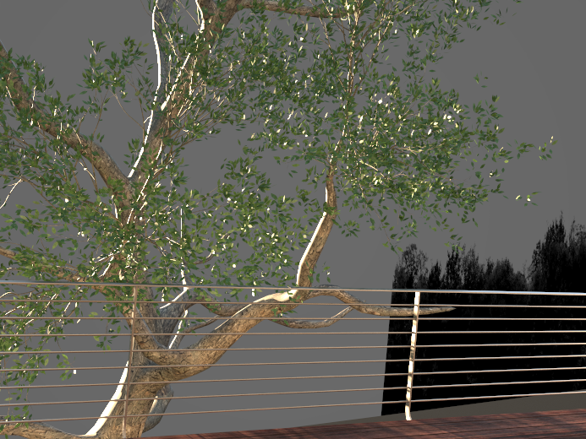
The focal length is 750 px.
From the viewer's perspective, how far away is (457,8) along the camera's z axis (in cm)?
761

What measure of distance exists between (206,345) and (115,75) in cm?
484

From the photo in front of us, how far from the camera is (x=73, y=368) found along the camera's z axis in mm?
3790

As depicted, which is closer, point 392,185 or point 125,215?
point 392,185

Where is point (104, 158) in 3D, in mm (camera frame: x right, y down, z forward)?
(-2833, -932, 11511)

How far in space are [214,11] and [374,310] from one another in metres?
5.23

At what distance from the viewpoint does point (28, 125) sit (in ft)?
23.5

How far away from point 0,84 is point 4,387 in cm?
313

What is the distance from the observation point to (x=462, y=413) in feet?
99.1

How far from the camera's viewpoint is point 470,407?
30963mm

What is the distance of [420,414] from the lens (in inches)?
1184

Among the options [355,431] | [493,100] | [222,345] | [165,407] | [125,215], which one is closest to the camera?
[355,431]

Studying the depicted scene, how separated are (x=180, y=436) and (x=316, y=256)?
5929 mm

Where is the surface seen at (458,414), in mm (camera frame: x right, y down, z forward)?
(6696, 7872, 30103)

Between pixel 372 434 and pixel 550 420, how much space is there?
1.27 metres

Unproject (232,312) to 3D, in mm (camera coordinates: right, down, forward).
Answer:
(-1074, 1684, 13722)

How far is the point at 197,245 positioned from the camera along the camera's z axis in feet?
22.1

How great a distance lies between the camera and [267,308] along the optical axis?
426 inches

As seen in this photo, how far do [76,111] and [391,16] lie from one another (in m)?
3.31

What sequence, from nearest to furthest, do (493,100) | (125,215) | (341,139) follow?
(493,100)
(341,139)
(125,215)

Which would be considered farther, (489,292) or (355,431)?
(489,292)

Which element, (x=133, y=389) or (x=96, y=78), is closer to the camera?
(x=96, y=78)

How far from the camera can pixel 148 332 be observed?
10.3 metres
